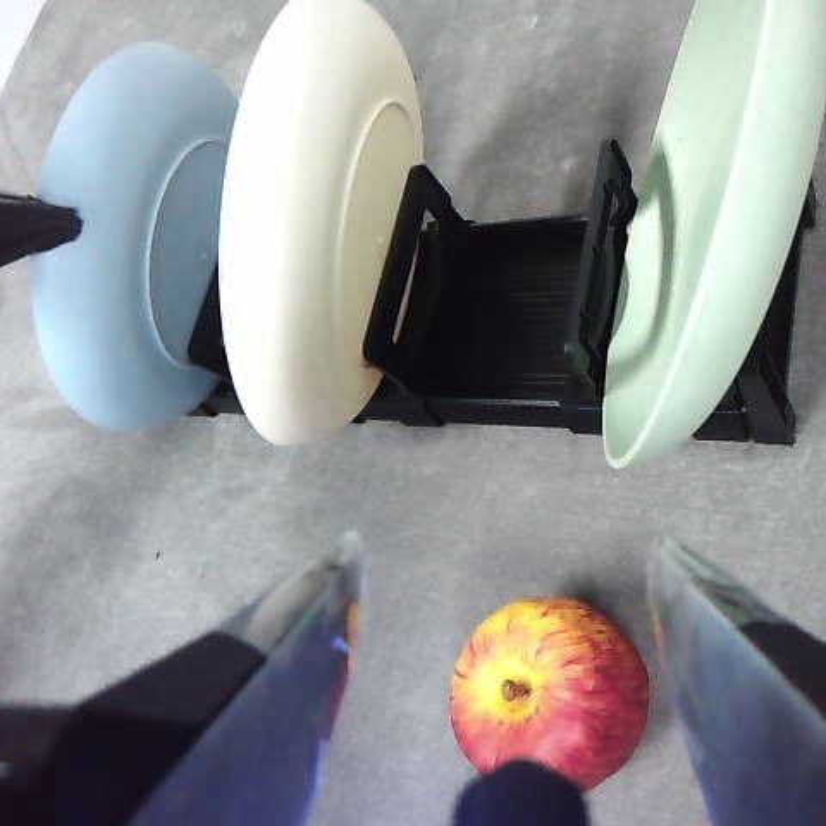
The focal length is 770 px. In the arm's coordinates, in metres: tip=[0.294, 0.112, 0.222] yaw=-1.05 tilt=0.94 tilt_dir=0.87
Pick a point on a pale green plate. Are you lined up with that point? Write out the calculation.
Pale green plate: at (739, 133)
Spot straight below the gripper: (729, 709)
Error right in the picture ≈ 0.048 m
Error up in the picture ≈ 0.106 m
Picture right, in the arm's axes = (cos(yaw), sin(yaw)) = (cos(-1.05), sin(-1.05)) = (0.498, -0.867)
Picture up, in the arm's axes = (-sin(yaw), cos(yaw)) = (0.867, 0.498)
Move = error right × picture right + error up × picture up = 0.048 × (0.498, -0.867) + 0.106 × (0.867, 0.498) = (0.116, 0.011) m
Target = tip + move = (0.294, 0.112) + (0.116, 0.011) = (0.410, 0.123) m
Distance to move = √(0.116² + 0.011²) = 0.117 m
Lined up (within 0.02 m)? 0.117 ≥ 0.02, so no
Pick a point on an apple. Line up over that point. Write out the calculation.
Apple: at (548, 684)
Spot straight below the gripper: (729, 709)
Error right in the picture ≈ -0.050 m
Error up in the picture ≈ 0.003 m
Picture right, in the arm's axes = (cos(yaw), sin(yaw)) = (cos(-1.05), sin(-1.05)) = (0.498, -0.867)
Picture up, in the arm's axes = (-sin(yaw), cos(yaw)) = (0.867, 0.498)
Move = error right × picture right + error up × picture up = -0.050 × (0.498, -0.867) + 0.003 × (0.867, 0.498) = (-0.022, 0.045) m
Target = tip + move = (0.294, 0.112) + (-0.022, 0.045) = (0.272, 0.157) m
Distance to move = √((-0.022)² + 0.045²) = 0.050 m
Lined up already (within 0.02 m)? 0.050 ≥ 0.02, so no
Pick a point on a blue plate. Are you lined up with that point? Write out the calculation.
Blue plate: at (138, 150)
Spot straight below the gripper: (729, 709)
Error right in the picture ≈ -0.200 m
Error up in the picture ≈ 0.222 m
Picture right, in the arm's axes = (cos(yaw), sin(yaw)) = (cos(-1.05), sin(-1.05)) = (0.498, -0.867)
Picture up, in the arm's axes = (-sin(yaw), cos(yaw)) = (0.867, 0.498)
Move = error right × picture right + error up × picture up = -0.200 × (0.498, -0.867) + 0.222 × (0.867, 0.498) = (0.093, 0.284) m
Target = tip + move = (0.294, 0.112) + (0.093, 0.284) = (0.387, 0.396) m
Distance to move = √(0.093² + 0.284²) = 0.299 m
Lined up (within 0.02 m)? 0.299 ≥ 0.02, so no
